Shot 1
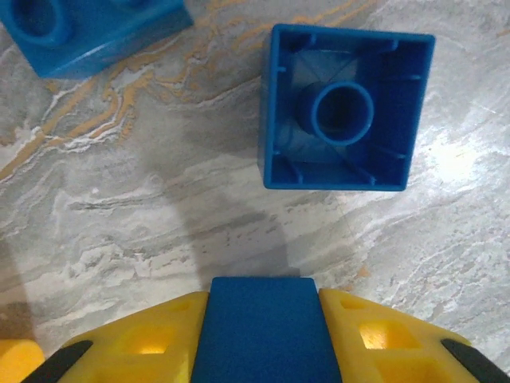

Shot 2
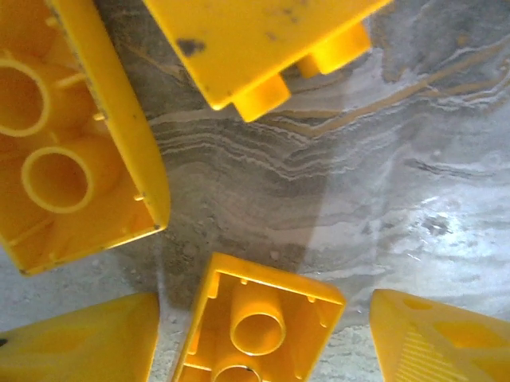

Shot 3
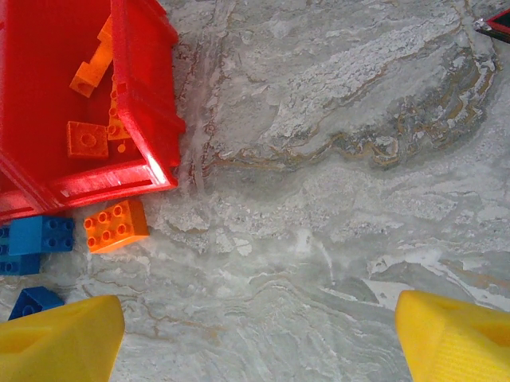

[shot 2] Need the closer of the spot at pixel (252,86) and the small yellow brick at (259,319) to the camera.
The spot at pixel (252,86) sits closer.

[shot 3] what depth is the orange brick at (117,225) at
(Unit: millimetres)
Its depth is about 256 millimetres.

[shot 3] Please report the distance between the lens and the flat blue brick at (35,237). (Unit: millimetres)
Roughly 266 millimetres.

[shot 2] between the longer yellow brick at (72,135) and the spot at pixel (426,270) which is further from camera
That's the spot at pixel (426,270).

